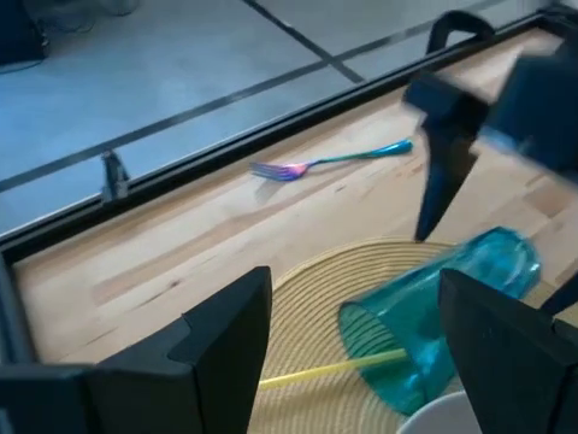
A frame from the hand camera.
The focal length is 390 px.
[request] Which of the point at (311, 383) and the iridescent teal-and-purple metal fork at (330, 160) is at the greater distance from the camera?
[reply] the iridescent teal-and-purple metal fork at (330, 160)
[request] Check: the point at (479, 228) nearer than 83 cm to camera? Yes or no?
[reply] Yes.
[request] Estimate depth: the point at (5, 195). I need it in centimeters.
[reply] Looks like 194.7 cm.
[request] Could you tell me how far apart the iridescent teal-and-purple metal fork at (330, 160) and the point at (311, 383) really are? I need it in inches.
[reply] 10.4 in or so.
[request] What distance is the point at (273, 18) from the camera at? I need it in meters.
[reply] 3.062 m from the camera.
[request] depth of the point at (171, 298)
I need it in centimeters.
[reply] Approximately 37.4 cm.
